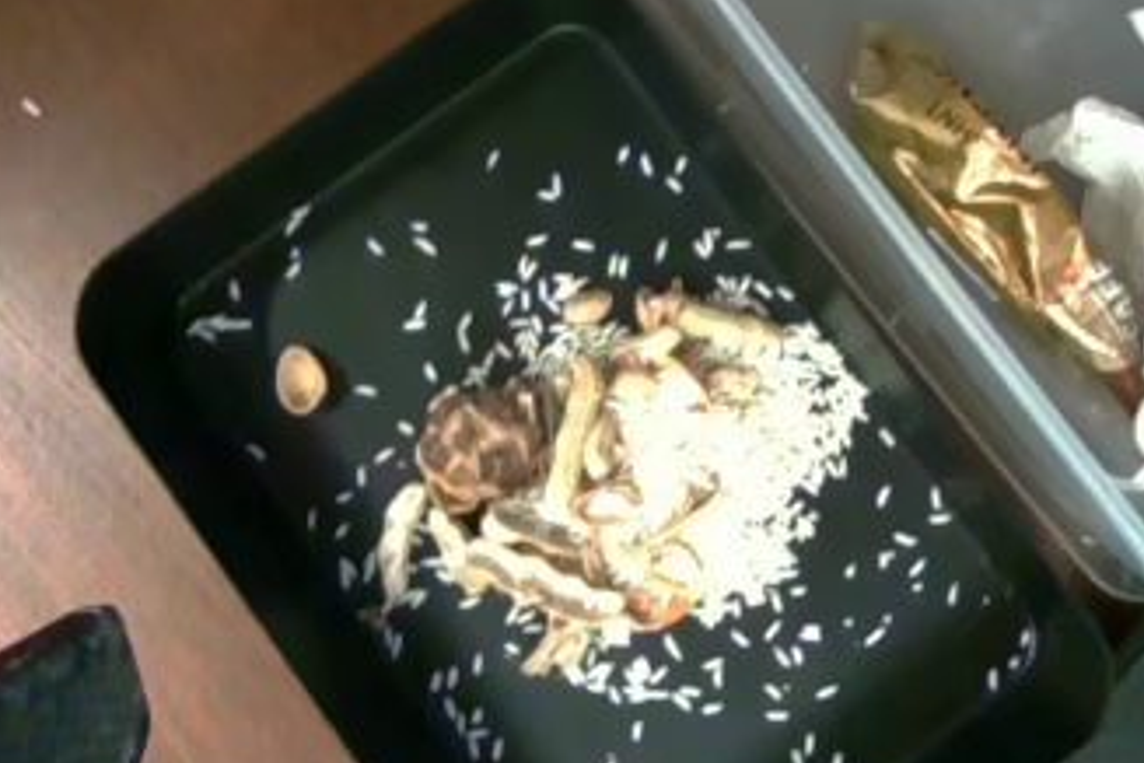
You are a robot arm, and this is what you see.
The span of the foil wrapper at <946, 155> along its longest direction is 4.9 inches.
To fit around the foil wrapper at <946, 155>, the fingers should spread 1.3 inches.
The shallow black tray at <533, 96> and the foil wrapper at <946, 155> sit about 5.1 inches from each other.
